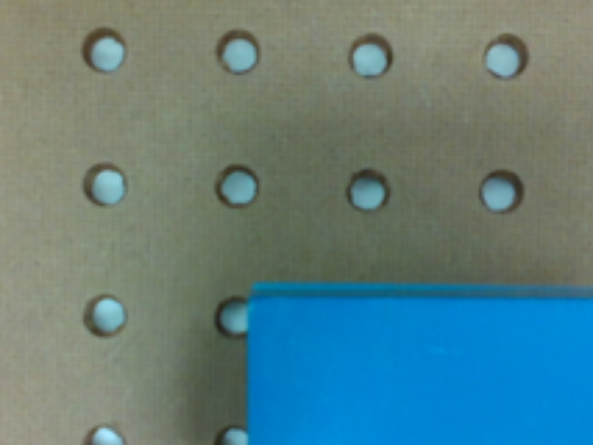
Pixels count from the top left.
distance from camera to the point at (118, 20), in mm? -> 159 mm
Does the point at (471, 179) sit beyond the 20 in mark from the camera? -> No
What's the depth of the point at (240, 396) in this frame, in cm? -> 16.0 cm
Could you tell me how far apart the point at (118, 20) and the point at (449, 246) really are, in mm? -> 74 mm
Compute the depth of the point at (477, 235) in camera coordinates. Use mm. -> 162 mm
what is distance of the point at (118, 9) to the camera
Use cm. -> 15.9 cm
